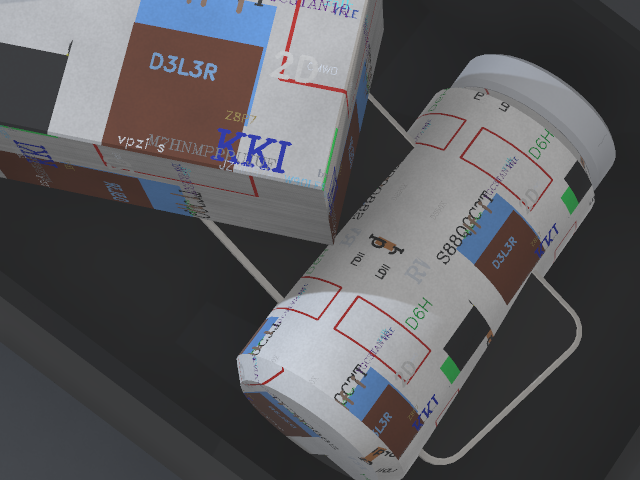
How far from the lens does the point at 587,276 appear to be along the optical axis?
63.0 centimetres

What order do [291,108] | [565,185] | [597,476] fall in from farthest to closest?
[597,476] → [565,185] → [291,108]

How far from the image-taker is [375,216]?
22.13 inches

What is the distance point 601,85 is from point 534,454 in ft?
0.434

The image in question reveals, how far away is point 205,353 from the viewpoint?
1.960 ft

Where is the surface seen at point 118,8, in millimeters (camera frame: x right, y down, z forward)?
(-60, -69, 516)

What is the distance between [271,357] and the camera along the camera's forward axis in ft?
1.786

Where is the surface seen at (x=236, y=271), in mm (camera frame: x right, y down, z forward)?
(-29, 11, 606)

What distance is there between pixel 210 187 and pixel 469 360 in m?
0.104

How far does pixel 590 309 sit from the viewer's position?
627mm

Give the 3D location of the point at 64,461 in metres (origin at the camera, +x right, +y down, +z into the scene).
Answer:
(-0.086, 0.075, 0.583)

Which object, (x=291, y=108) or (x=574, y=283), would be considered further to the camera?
(x=574, y=283)

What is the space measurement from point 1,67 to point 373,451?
16.4 centimetres

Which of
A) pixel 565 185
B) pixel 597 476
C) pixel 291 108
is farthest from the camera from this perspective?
pixel 597 476

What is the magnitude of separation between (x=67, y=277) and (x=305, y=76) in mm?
135

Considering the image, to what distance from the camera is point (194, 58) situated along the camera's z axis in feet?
1.676

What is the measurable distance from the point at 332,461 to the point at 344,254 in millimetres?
72

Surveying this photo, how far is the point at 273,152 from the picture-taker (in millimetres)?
502

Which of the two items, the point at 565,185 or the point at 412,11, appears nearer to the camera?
the point at 565,185

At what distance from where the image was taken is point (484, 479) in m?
0.605

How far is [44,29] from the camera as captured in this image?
516 millimetres

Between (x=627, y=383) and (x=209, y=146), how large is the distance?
0.202m

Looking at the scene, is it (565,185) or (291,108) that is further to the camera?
(565,185)
